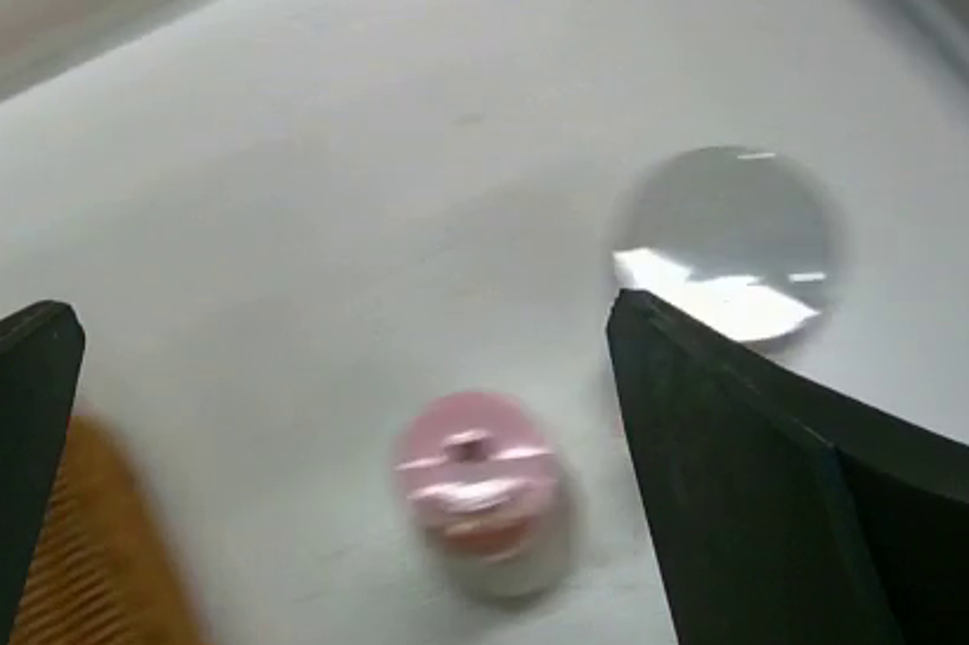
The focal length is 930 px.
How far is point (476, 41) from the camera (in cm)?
47.4
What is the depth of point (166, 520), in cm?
39.3
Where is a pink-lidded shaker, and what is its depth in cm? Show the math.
Position in the image: (480, 478)
Opposite edges: (419, 530), (556, 461)
Span in pixels = √((556 - 419)² + (530 - 461)²) = 153 px
Physical span ≈ 4.5 cm
Distance = focal length · physical span / span in pixels = 930 · 4.5 / 153 = 27.4 cm
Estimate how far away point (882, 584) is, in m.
0.07
